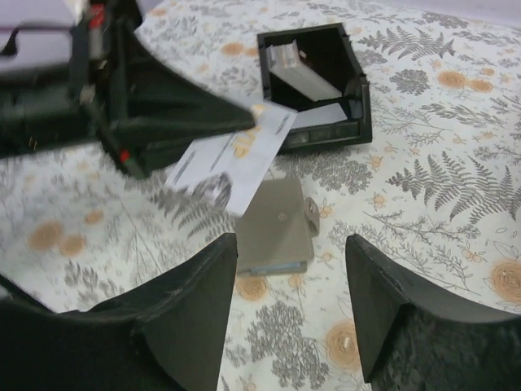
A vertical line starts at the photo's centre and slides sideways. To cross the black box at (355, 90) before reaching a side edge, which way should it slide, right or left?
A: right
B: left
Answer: A
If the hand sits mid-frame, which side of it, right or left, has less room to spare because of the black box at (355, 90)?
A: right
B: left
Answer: A
